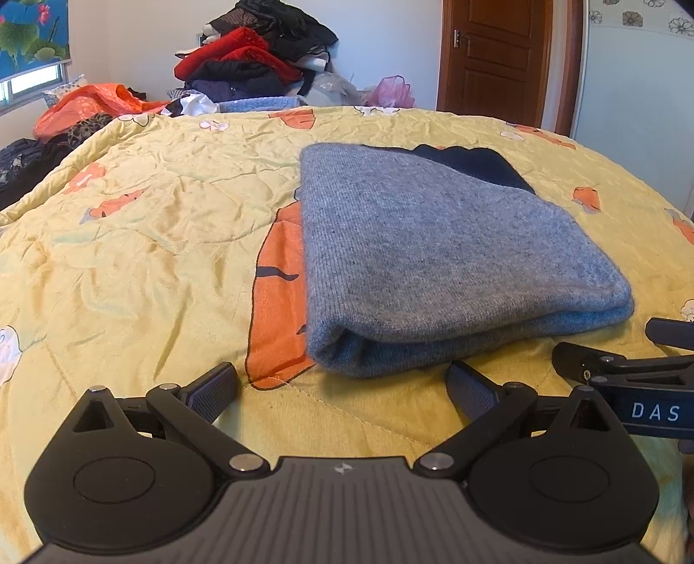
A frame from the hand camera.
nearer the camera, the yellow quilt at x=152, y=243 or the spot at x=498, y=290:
The spot at x=498, y=290
